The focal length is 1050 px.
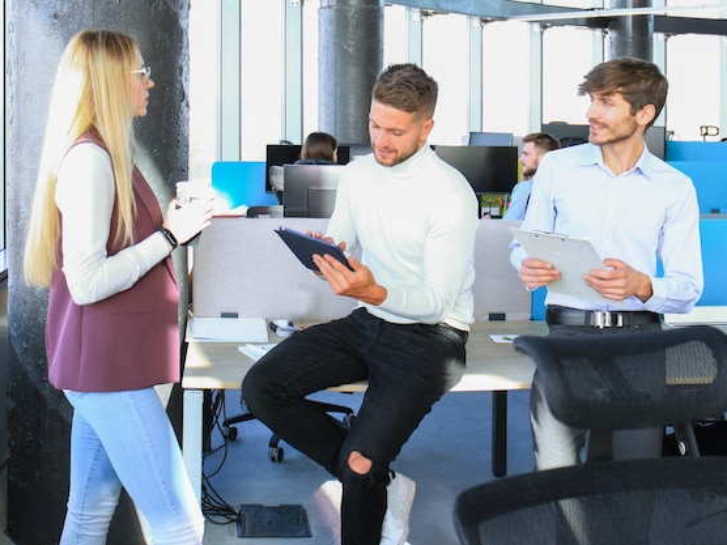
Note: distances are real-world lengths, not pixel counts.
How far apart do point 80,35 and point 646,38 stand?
49.8 ft

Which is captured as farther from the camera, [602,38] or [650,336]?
[602,38]

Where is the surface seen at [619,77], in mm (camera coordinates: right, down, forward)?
(660, -503, 2720)

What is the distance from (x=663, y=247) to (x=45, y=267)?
1581 mm

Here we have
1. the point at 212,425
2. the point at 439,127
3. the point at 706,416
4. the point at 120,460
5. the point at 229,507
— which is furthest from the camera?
the point at 439,127

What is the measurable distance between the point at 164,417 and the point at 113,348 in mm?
194

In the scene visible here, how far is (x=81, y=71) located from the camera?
212 cm

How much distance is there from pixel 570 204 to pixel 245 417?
219 centimetres

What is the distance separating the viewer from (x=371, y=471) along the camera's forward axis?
2.63 meters

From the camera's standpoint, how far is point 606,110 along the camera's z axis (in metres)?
2.73

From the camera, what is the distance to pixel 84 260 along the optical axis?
6.83 feet

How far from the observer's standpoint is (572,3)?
17.1 meters

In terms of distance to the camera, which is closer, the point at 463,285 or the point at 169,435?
the point at 169,435

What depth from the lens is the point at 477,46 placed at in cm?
1553

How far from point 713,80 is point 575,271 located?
52.6ft

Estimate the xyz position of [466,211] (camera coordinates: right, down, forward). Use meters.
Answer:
(0.27, -0.16, 2.72)

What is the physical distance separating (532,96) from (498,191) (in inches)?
359

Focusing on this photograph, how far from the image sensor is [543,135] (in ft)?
19.5

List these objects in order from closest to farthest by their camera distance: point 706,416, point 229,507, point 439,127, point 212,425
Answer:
1. point 706,416
2. point 229,507
3. point 212,425
4. point 439,127

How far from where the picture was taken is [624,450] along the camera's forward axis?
1520 mm

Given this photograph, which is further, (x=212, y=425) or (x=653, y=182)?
(x=212, y=425)

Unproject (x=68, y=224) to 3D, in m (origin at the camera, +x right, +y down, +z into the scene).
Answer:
(-0.59, -0.10, 2.10)

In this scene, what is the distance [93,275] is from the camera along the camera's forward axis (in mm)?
2083
